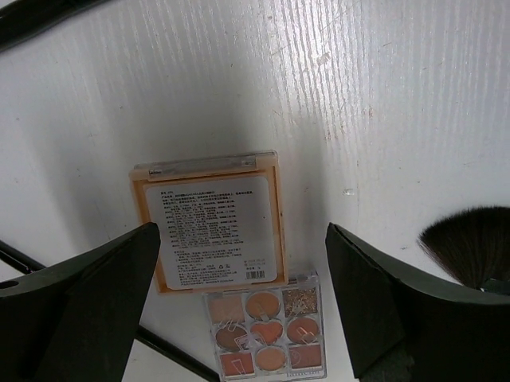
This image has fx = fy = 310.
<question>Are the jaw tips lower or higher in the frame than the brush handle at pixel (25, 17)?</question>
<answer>lower</answer>
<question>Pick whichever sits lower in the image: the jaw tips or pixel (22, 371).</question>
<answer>pixel (22, 371)</answer>
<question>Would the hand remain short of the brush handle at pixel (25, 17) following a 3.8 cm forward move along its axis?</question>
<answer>yes</answer>
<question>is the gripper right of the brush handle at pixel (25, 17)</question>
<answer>yes</answer>
